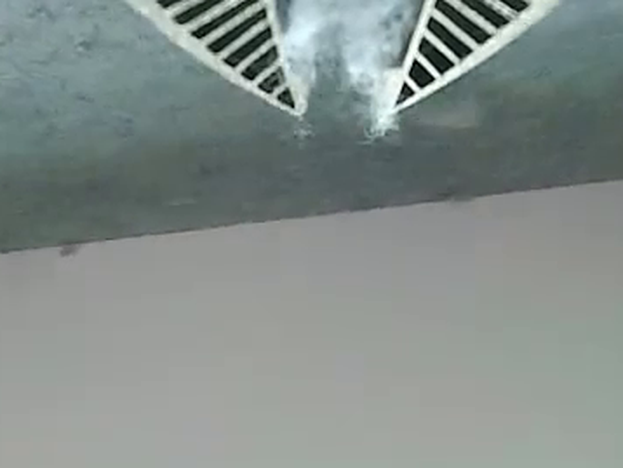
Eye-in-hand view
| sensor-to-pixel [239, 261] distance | 519 mm |
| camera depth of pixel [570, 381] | 452 mm |
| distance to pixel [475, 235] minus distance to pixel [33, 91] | 104 mm |
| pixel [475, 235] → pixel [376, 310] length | 82 mm |
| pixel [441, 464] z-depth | 440 mm |
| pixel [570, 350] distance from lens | 461 mm |
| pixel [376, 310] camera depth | 489 mm |
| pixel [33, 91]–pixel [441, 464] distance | 294 mm |
